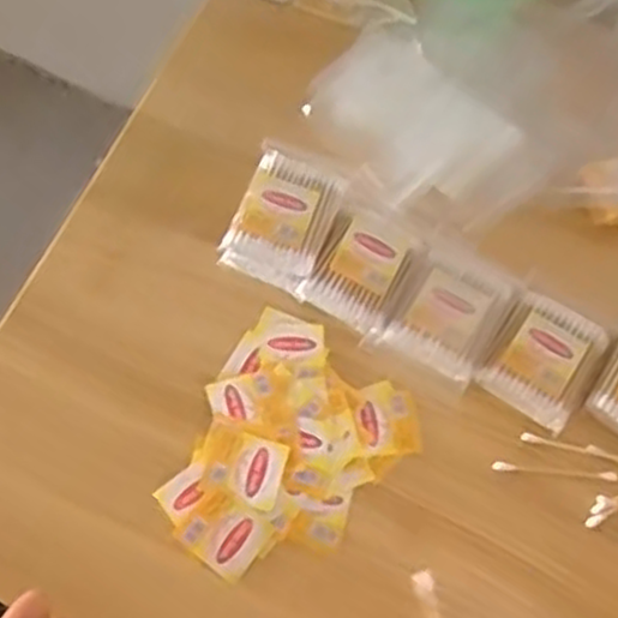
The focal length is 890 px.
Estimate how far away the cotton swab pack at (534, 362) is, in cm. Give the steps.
Edges: (570, 309), (514, 410)
True size ≈ 6.9 cm
Size in pixels = √((570 - 514)² + (410 - 309)²) = 115 px
Depth = focal length · true size / size in pixels = 890 · 6.9 / 115 = 53.4 cm
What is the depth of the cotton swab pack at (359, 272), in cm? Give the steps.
Edges: (385, 218), (331, 316)
True size ≈ 7.0 cm
Size in pixels = √((385 - 331)² + (316 - 218)²) = 112 px
Depth = focal length · true size / size in pixels = 890 · 7.0 / 112 = 55.6 cm
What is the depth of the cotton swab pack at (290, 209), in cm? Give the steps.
Edges: (310, 155), (255, 279)
True size ≈ 8.5 cm
Size in pixels = √((310 - 255)² + (279 - 155)²) = 136 px
Depth = focal length · true size / size in pixels = 890 · 8.5 / 136 = 55.6 cm
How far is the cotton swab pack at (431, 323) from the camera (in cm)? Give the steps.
Edges: (483, 261), (409, 372)
True size ≈ 8.2 cm
Size in pixels = √((483 - 409)² + (372 - 261)²) = 133 px
Depth = focal length · true size / size in pixels = 890 · 8.2 / 133 = 54.9 cm
